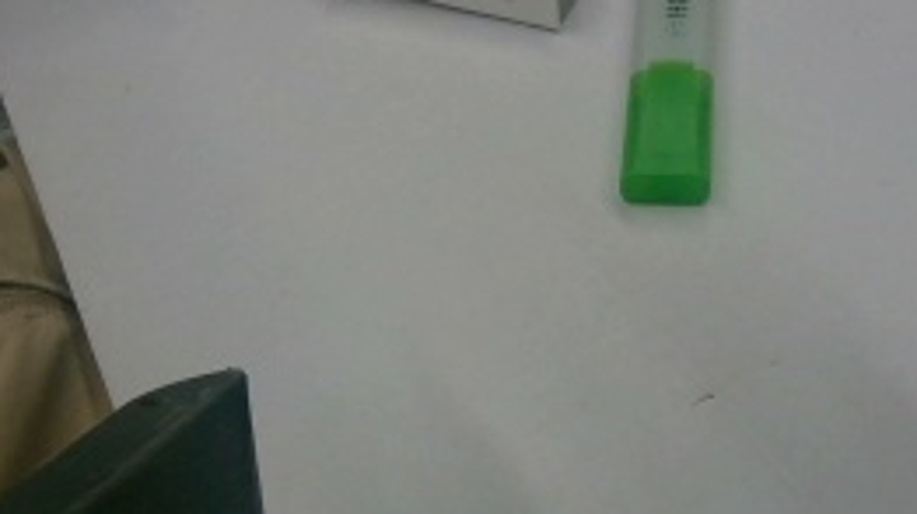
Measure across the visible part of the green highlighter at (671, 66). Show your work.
True size ≈ 2.0 cm
Edges: (639, 64), (709, 69)
Size in pixels = sqrt((709 - 639)^2 + (69 - 64)^2) = 70 px
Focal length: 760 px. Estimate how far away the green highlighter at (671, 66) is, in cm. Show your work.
Depth = focal length * true size / size in pixels = 760 * 2.0 / 70 = 21.7 cm
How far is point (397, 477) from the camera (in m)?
0.17
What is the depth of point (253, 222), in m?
0.22
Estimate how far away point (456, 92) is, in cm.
23.8
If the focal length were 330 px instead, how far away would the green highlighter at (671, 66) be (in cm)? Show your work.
Depth = focal length * true size / size in pixels = 330 * 2.0 / 70 = 9.4 cm
